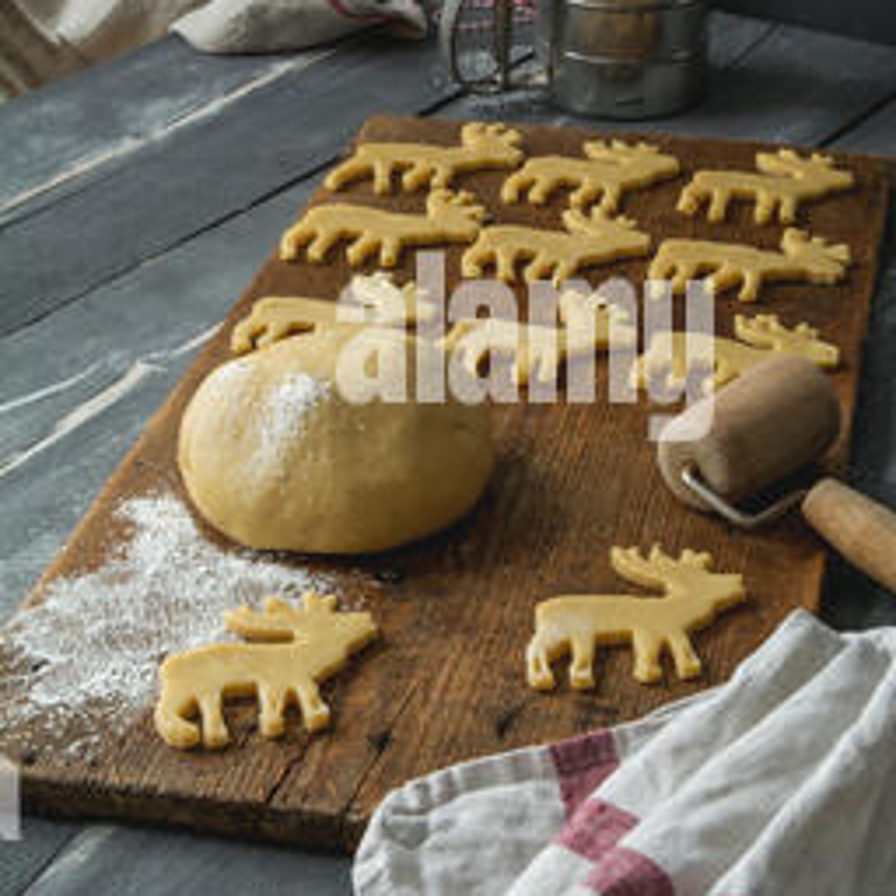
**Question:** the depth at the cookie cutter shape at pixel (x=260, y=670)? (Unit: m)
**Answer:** 0.996 m.

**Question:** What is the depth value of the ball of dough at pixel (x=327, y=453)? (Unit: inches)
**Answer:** 41.6 in.

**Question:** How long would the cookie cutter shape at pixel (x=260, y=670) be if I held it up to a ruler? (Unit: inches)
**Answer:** 3.6 in.

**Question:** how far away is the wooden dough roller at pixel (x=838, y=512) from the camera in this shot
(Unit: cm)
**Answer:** 105.3 cm.

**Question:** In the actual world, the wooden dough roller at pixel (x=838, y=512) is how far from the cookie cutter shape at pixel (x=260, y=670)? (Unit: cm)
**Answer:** 24.5 cm.

